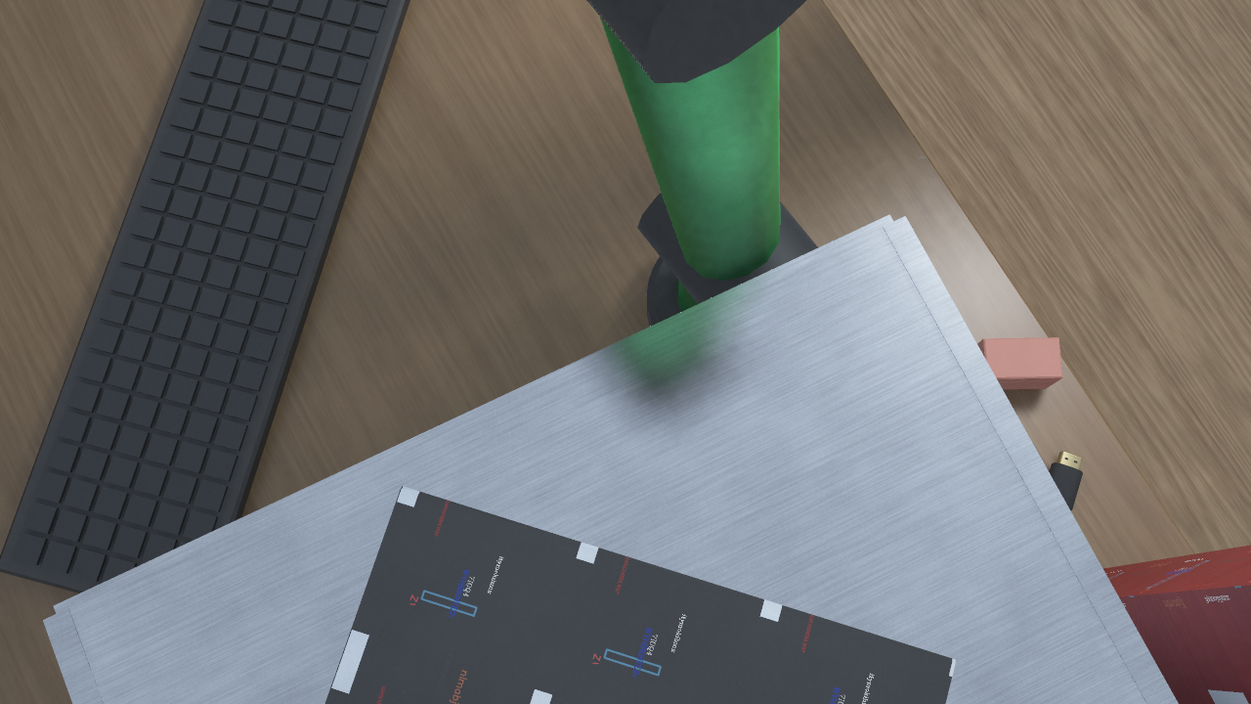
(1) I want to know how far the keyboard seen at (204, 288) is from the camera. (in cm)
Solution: Roughly 77.1 cm.
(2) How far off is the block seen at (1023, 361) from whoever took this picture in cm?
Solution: Looks like 73.4 cm.
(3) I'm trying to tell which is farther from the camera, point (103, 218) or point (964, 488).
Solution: Point (103, 218) is further.
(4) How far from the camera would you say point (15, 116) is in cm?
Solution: Estimated at 81.9 cm.
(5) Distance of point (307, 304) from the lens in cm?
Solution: I'd say 77.7 cm.
